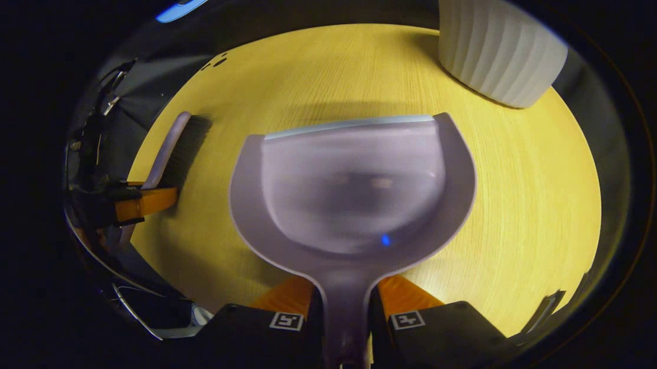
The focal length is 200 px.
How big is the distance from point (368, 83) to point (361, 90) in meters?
0.02

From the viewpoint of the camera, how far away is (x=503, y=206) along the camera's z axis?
0.422 ft

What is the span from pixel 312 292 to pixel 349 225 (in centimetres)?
7.4

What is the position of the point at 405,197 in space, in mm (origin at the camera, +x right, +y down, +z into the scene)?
(66, 13, 151)

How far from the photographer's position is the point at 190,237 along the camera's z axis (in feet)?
0.69

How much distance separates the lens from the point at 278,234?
0.523ft

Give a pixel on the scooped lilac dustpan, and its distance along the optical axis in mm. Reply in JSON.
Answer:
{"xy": [353, 185], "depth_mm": 168}

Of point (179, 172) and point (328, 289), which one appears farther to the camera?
point (179, 172)

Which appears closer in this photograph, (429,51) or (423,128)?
(423,128)

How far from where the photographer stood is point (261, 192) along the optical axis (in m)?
0.18

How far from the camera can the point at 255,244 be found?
0.13 m

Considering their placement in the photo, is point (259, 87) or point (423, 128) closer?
point (423, 128)

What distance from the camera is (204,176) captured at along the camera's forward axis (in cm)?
24.1

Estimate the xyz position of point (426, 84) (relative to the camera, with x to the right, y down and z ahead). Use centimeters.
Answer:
(13.5, -16.2, 20.7)

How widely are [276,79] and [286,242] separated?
0.31 meters

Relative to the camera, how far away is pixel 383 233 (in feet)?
0.48

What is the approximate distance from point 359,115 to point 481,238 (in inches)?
8.07

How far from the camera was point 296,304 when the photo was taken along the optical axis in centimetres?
8.3
